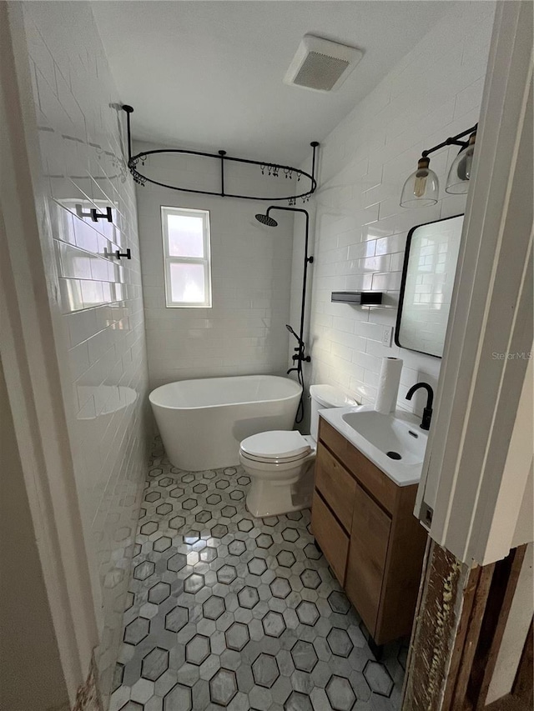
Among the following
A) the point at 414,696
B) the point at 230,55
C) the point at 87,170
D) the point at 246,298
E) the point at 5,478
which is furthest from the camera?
the point at 246,298

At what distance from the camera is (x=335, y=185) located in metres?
2.18

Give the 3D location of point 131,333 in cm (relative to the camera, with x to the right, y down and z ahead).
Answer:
(-90, -14, 188)

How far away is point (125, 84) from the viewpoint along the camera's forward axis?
173 centimetres

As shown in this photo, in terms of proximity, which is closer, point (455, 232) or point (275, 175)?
point (455, 232)

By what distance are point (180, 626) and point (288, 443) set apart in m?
1.04

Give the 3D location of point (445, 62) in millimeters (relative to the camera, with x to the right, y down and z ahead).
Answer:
(804, -1315, 1278)

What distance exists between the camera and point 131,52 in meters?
1.48

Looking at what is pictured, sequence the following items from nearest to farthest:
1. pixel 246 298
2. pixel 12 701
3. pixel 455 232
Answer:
pixel 12 701
pixel 455 232
pixel 246 298

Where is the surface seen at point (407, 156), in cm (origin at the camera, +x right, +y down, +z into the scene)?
(75, -106, 152)

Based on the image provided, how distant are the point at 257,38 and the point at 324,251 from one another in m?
1.31

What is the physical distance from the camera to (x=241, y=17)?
4.16 feet

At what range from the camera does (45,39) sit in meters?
0.71

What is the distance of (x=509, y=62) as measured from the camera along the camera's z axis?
0.45 m

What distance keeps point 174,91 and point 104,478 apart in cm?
221

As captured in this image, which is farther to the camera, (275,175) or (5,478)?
(275,175)

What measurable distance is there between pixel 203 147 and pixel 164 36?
1.09 m

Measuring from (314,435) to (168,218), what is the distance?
2.33m

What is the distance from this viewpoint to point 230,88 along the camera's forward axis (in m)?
1.73

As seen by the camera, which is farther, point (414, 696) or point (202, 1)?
point (202, 1)

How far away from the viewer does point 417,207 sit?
1394mm

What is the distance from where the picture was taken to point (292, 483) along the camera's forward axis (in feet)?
6.47

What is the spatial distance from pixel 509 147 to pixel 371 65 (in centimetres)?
165
